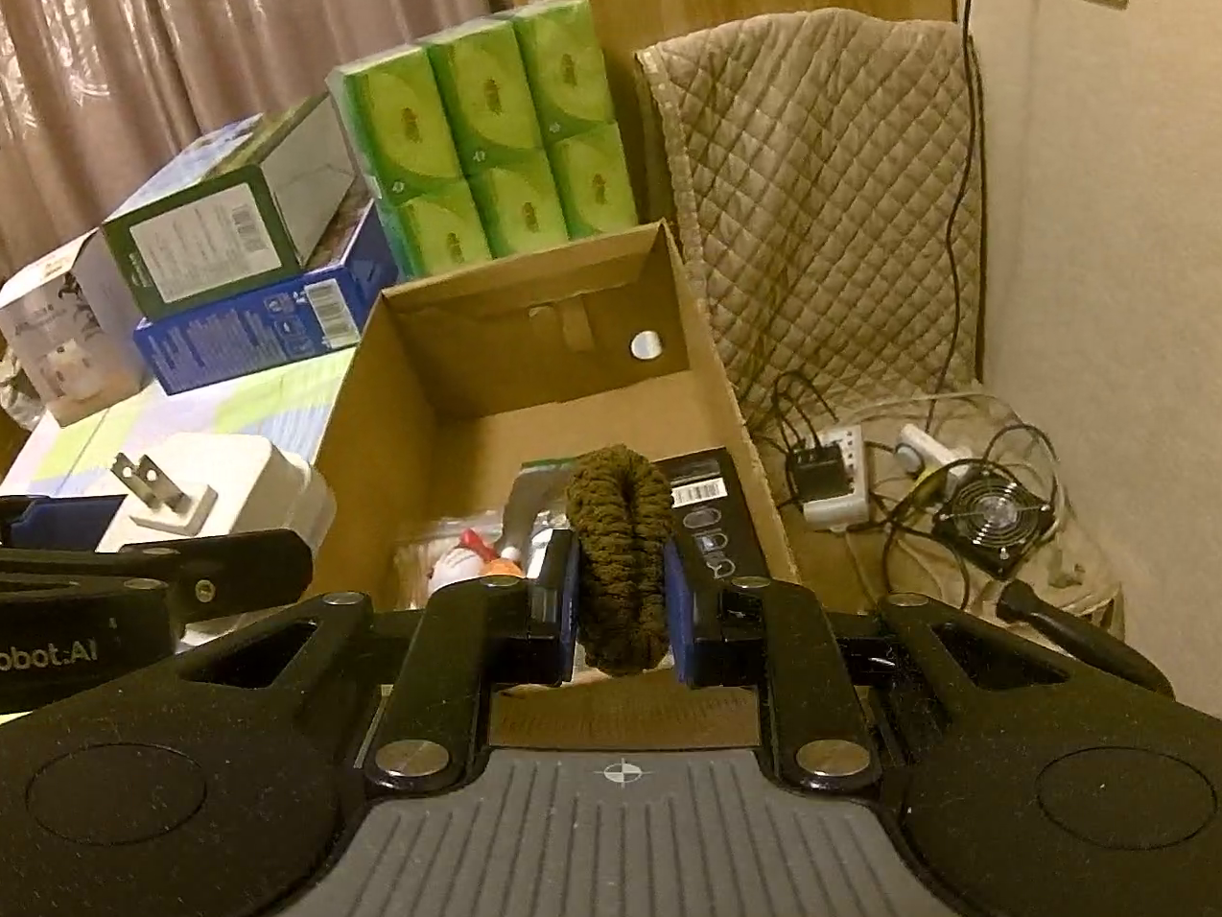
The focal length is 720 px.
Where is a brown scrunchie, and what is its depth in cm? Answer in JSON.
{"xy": [615, 497], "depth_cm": 13.1}
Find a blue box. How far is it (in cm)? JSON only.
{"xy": [317, 311], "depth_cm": 66.4}
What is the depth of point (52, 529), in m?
0.16
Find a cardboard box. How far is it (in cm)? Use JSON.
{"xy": [237, 211], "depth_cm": 59.2}
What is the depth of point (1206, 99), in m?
0.41
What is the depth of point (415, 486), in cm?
47.5
